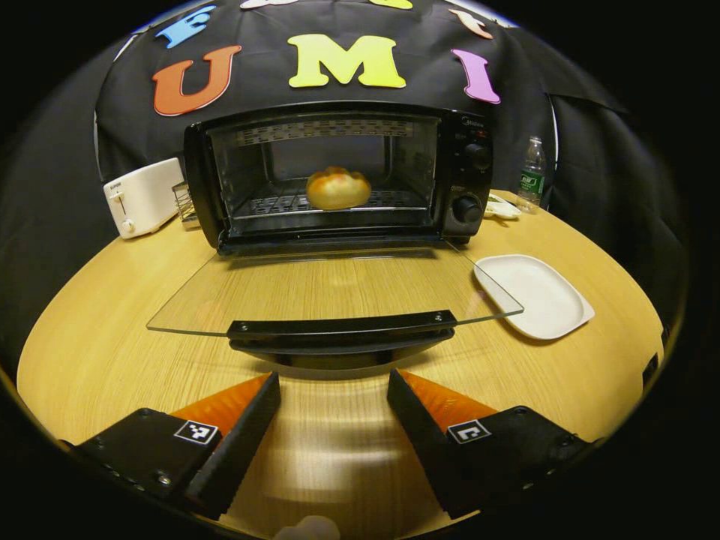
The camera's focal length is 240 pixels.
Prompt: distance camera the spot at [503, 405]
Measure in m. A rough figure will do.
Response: 0.12 m

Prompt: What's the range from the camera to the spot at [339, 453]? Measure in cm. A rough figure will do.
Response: 10 cm

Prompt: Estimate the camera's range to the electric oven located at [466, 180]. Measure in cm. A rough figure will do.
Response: 23 cm

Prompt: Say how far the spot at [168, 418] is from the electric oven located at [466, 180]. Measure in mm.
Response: 323 mm

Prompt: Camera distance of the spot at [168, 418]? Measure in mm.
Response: 55 mm

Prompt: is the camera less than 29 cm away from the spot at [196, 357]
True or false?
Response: true

